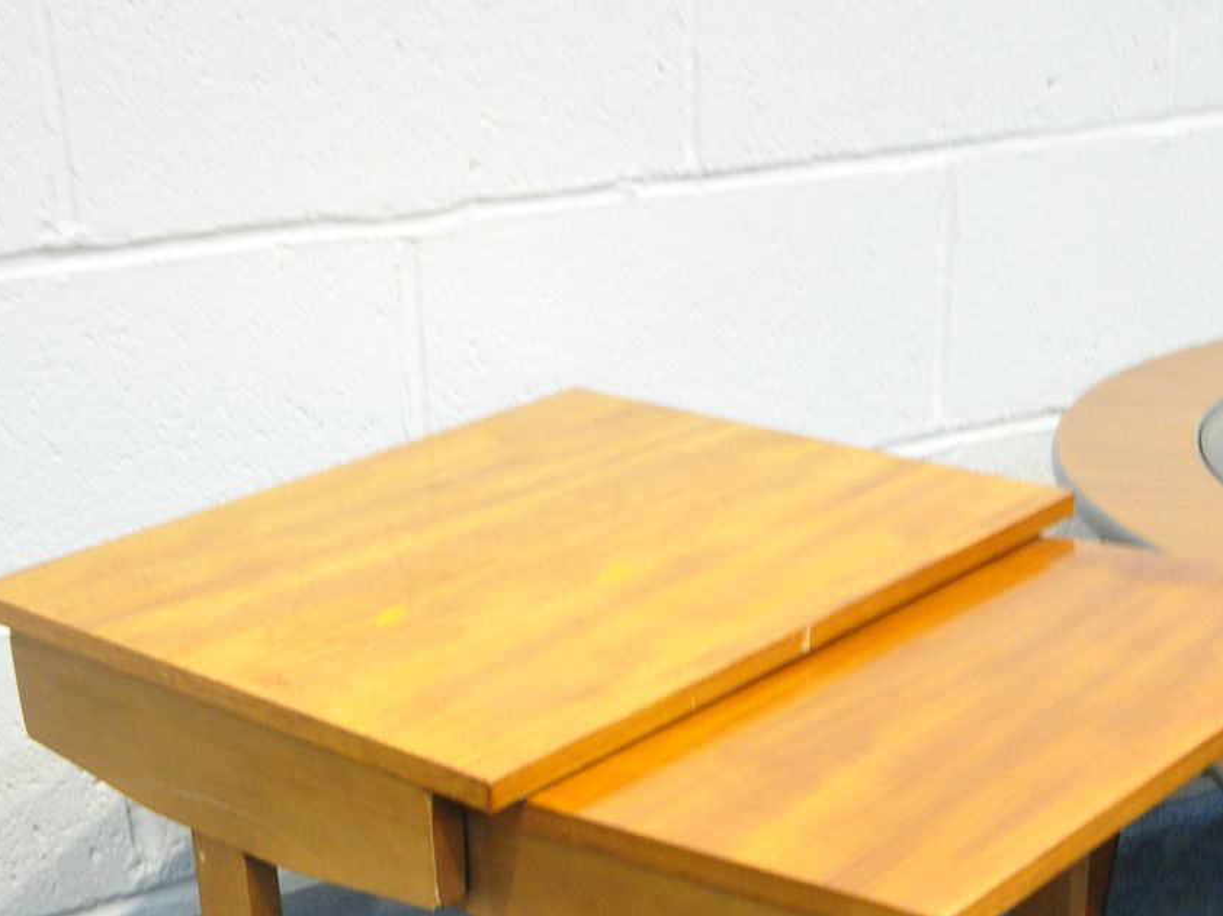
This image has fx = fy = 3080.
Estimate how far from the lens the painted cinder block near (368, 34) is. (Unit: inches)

77 in.

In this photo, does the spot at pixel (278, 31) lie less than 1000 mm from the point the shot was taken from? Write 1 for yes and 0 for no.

0

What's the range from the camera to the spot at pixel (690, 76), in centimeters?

212 cm.

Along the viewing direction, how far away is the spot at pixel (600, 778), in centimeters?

149 cm.

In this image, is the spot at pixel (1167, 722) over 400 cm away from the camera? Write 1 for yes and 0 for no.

0

